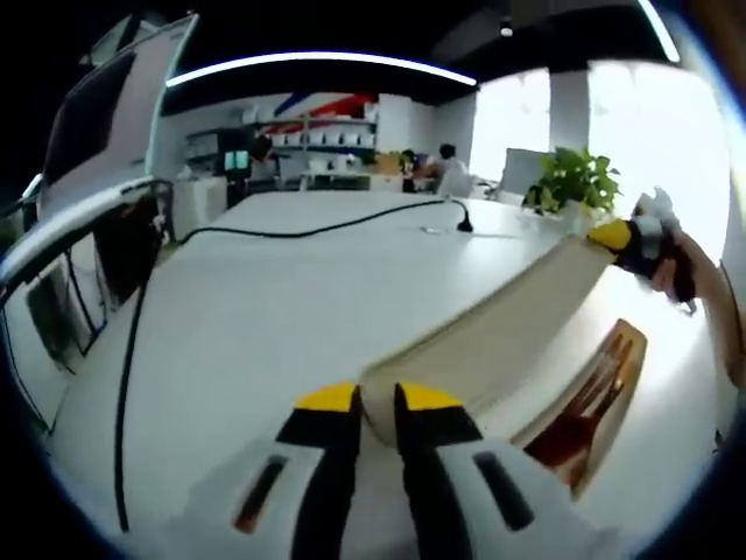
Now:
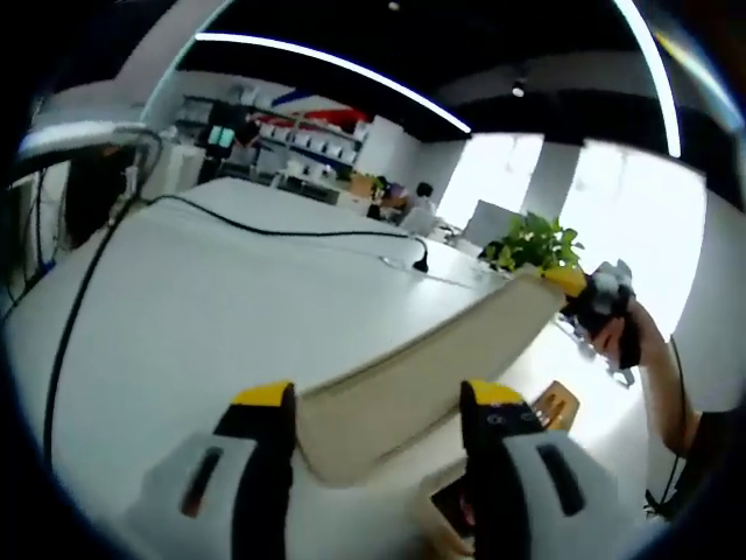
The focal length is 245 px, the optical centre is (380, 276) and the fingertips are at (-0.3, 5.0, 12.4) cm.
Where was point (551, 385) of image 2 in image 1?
[617, 324]
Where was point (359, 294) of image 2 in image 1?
[409, 269]
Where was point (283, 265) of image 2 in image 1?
[327, 261]
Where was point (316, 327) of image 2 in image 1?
[371, 311]
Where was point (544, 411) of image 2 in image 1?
[613, 353]
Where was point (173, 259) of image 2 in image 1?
[216, 286]
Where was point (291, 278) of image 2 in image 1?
[337, 271]
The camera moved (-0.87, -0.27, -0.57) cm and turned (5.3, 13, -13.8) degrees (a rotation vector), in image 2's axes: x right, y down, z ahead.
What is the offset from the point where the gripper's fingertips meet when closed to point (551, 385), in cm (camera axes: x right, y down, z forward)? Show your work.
Match in image 1: (617, 324)
Lens distortion: too large to triangulate
Depth ≈ 20.7 cm
Right of the camera ≈ 19.6 cm
Down from the camera ≈ 12.4 cm
From the fingertips = (right, down, depth) - fingertips = (19.6, 12.4, 20.7) - (-0.3, 5.0, 12.4) = (19.9, 7.4, 8.3) cm
Between the fingers? no
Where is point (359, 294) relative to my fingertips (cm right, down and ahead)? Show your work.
Match in image 1: (409, 269)
Lens distortion: small
With the camera's turn undone = (409, 269) rotated by (-5.3, -13, 13.8) degrees = (352, 292)
Disparity in x = 352 - 359 = -7 px, too small to triangulate
Depth ≈ 28.8 cm
Right of the camera = (x - centre x) * depth / focal length = (359 - 380) * 28.8 / 245 = -2.5 cm
Down from the camera = (y - centre y) * depth / focal length = (294 - 276) * 28.8 / 245 = 2.1 cm
From the fingertips = (right, down, depth) - fingertips = (-2.5, 2.1, 28.8) - (-0.3, 5.0, 12.4) = (-2.2, -2.9, 16.4) cm
Between the fingers? no
